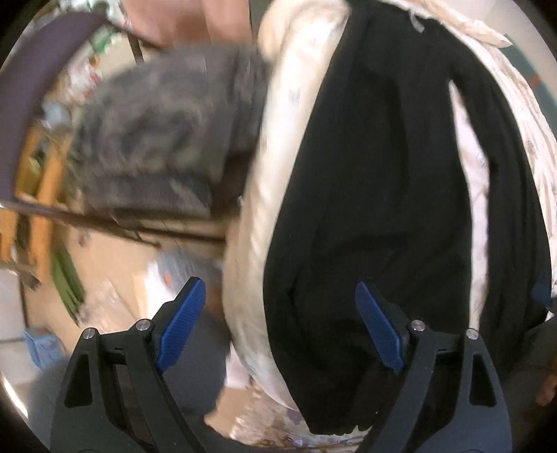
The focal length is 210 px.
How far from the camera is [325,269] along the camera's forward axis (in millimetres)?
195

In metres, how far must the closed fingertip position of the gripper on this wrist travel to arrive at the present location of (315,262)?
0.073

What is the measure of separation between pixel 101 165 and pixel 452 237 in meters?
0.420

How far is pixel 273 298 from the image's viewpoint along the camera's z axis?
192 mm

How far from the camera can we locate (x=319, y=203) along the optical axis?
199 millimetres

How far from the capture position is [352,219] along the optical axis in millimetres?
204

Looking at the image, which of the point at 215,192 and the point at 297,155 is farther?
the point at 215,192

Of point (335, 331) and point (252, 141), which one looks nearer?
point (335, 331)

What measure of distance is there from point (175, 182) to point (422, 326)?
0.220 meters

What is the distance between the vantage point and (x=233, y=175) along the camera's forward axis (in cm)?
26.1

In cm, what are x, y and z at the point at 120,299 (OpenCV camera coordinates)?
(-63.3, 29.5, 65.0)

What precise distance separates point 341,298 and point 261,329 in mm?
94

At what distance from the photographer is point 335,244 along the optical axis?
19.9 centimetres

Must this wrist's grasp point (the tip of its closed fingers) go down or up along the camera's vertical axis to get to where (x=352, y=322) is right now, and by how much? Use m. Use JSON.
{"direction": "down", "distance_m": 0.059}

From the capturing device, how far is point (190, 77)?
0.663 feet

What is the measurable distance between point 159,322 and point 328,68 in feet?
1.054

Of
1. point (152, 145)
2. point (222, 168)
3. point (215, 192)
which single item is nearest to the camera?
point (152, 145)

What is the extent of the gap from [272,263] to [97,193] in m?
0.208

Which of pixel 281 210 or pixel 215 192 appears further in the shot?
pixel 215 192

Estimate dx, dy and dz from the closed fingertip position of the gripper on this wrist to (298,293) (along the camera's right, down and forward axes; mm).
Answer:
(18, 29, 61)

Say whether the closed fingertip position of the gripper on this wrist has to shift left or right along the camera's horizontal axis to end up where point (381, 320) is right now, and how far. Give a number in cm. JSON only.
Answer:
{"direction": "right", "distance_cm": 4.2}

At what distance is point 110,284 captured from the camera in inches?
25.88

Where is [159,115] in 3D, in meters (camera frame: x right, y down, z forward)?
(-0.129, -0.119, 0.183)

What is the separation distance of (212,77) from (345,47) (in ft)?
0.672

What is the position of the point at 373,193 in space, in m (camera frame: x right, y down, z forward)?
(0.099, -0.034, 0.208)

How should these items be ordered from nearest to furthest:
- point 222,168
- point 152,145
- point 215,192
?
point 152,145, point 222,168, point 215,192

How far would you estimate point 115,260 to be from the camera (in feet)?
2.206
